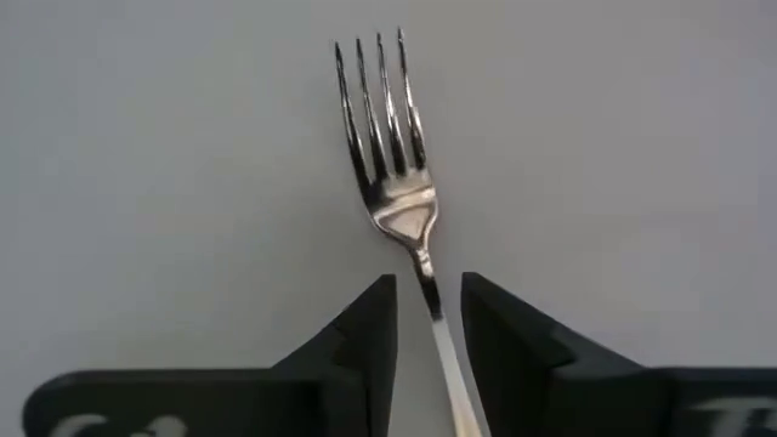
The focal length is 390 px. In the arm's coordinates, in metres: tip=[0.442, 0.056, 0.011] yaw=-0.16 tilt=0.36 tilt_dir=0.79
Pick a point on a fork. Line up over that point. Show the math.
Fork: pixel (406, 209)
Where the gripper would land: (428, 291)
Gap right in the image ≈ -0.007 m
Gap up in the image ≈ 0.022 m
Image right, in the arm's axes = (cos(yaw), sin(yaw)) = (cos(-0.16), sin(-0.16)) = (0.987, -0.159)
Image up, in the arm's axes = (-sin(yaw), cos(yaw)) = (0.159, 0.987)
Move = gap right × image right + gap up × image up = -0.007 × (0.987, -0.159) + 0.022 × (0.159, 0.987) = (-0.003, 0.023) m
New position = tip + move = (0.442, 0.056) + (-0.003, 0.023) = (0.439, 0.079) m
Length of the move = √((-0.003)² + 0.023²) = 0.023 m
Lined up before the move (within 0.02 m)? 0.023 ≥ 0.02, so no
